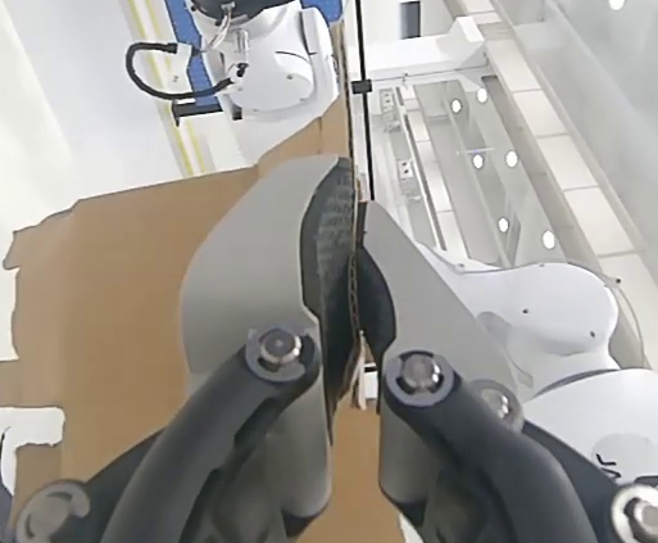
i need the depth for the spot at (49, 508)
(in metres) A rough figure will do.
~0.08 metres.
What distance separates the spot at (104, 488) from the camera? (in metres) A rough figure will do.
~0.08 metres.
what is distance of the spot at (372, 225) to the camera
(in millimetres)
~123 millimetres.
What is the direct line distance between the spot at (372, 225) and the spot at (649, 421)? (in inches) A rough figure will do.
~19 inches.
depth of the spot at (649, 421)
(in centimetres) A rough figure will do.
~51 centimetres.
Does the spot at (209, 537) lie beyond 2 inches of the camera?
Yes.
